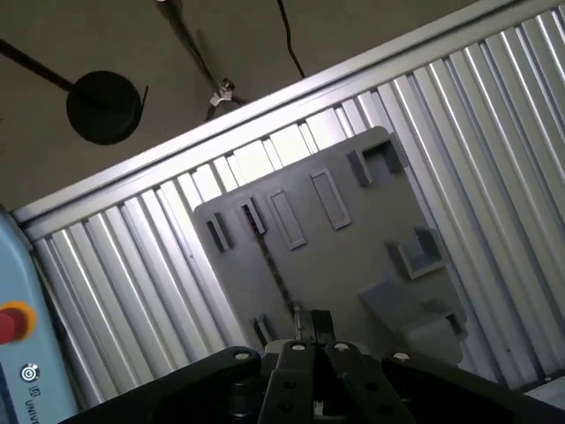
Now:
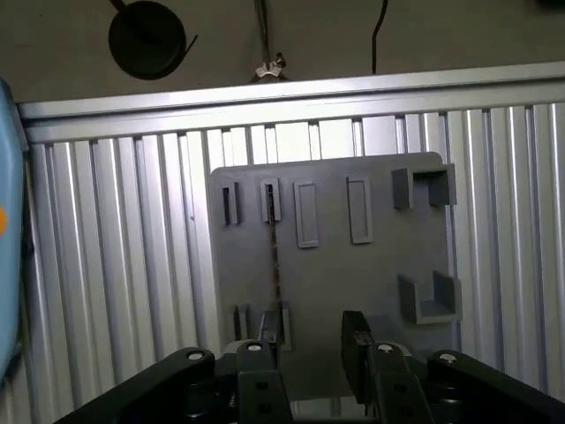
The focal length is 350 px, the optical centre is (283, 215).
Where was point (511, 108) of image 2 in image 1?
[431, 64]
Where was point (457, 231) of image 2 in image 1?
[423, 186]
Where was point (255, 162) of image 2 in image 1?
[227, 189]
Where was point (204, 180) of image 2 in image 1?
[190, 221]
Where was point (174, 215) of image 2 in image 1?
[175, 259]
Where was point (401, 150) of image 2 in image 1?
[349, 134]
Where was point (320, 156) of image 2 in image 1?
[282, 165]
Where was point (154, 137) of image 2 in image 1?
[135, 199]
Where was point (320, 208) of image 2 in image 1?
[296, 209]
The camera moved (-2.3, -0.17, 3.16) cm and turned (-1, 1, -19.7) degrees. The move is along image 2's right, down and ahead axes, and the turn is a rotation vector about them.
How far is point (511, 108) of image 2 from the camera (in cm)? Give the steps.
Same point in image 1: (431, 64)
Lens distortion: small
Corrected for the turn = (431, 64) rotated by (1, -1, 19.7) degrees = (468, 116)
Disparity in x = 468 - 511 = -43 px
Pixels from centre = 468 - 283 = 185 px
Depth = (focal length × move right - pixels from centre × move ahead) / disparity = (350 × (-2.3) - 185 × 3.16) / (-43) = (-805 - 584.6) / (-43) = -1389.6 / (-43) = 32.3 cm
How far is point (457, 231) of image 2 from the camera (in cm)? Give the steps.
Same point in image 1: (423, 186)
Lens distortion: small
Corrected for the turn = (423, 186) rotated by (1, -1, 19.7) degrees = (419, 228)
Disparity in x = 419 - 457 = -38 px
Pixels from centre = 419 - 283 = 136 px
Depth = (focal length × move right - pixels from centre × move ahead) / disparity = (350 × (-2.3) - 136 × 3.16) / (-38) = (-805 - 429.76) / (-38) = -1234.76 / (-38) = 32.5 cm
